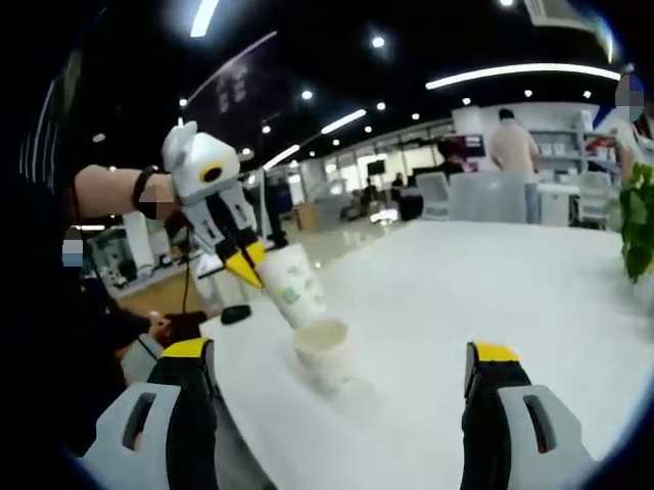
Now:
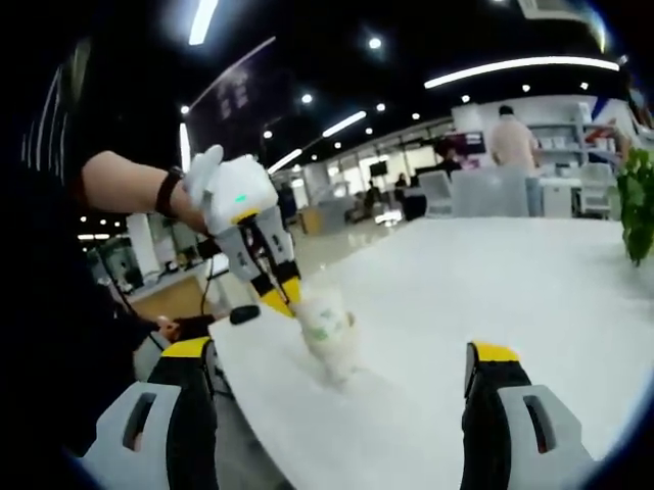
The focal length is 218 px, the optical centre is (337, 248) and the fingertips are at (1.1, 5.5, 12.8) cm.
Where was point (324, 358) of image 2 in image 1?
[314, 368]
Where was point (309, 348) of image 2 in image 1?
[299, 357]
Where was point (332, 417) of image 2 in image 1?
[324, 425]
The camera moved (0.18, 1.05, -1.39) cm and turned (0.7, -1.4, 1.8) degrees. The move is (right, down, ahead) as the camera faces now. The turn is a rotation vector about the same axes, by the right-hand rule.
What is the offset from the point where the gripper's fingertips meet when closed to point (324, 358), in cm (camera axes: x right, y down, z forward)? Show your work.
In image 1: (314, 368)
Lens distortion: too large to triangulate
Estimated depth ≈ 25.2 cm
Right of the camera ≈ -1.7 cm
Down from the camera ≈ 14.1 cm
From the fingertips = (right, down, depth) - fingertips = (-1.7, 14.1, 25.2) - (1.1, 5.5, 12.8) = (-2.8, 8.6, 12.4) cm
Between the fingers? no
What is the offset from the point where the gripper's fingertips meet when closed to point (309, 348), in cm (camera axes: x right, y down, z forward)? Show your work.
In image 1: (299, 357)
Lens distortion: too large to triangulate
Estimated depth ≈ 25.8 cm
Right of the camera ≈ -3.7 cm
Down from the camera ≈ 12.9 cm
From the fingertips = (right, down, depth) - fingertips = (-3.7, 12.9, 25.8) - (1.1, 5.5, 12.8) = (-4.8, 7.4, 13.0) cm
Between the fingers? no
